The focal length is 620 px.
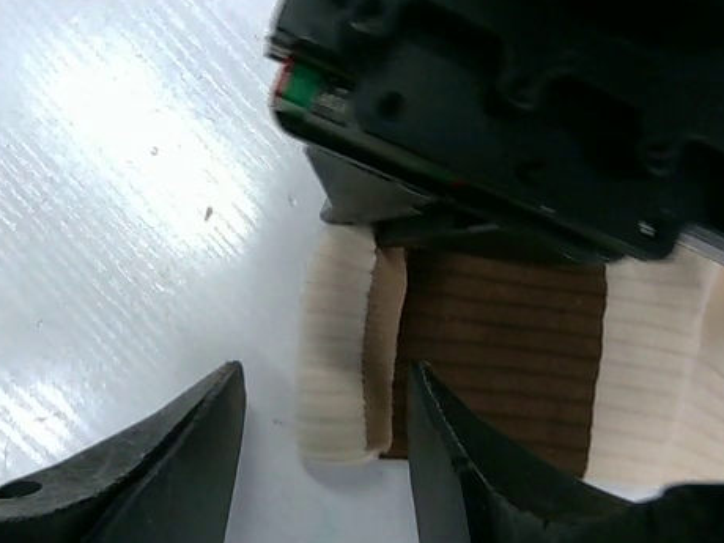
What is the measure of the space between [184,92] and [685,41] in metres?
0.14

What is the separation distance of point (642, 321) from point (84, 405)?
0.16m

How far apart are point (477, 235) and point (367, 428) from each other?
2.78 inches

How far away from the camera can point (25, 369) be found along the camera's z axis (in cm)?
15.7

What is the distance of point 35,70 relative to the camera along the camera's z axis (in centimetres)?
16.8

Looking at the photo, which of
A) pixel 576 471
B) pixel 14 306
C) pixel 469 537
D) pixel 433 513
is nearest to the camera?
pixel 469 537

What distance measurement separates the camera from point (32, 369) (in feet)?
0.52

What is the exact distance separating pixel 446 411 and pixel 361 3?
0.07m

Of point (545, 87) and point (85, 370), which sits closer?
point (545, 87)

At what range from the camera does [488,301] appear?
0.598 ft

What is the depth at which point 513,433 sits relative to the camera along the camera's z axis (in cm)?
18.0

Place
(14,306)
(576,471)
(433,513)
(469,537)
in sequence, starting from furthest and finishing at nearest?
(576,471) > (14,306) > (433,513) > (469,537)

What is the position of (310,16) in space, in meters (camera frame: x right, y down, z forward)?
(-0.006, -0.031, 0.078)

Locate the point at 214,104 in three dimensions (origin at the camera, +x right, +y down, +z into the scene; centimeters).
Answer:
(-4.2, -4.8, 17.9)

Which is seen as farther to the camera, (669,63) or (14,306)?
(14,306)

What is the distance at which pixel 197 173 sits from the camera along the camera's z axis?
0.17m

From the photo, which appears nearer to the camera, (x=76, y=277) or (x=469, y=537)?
(x=469, y=537)

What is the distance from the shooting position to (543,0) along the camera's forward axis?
78 mm

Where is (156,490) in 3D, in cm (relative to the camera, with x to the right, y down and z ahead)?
(-2.8, 3.0, 8.2)

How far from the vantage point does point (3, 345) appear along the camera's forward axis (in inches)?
6.15

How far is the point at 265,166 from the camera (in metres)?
0.18

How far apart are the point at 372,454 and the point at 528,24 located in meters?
0.12
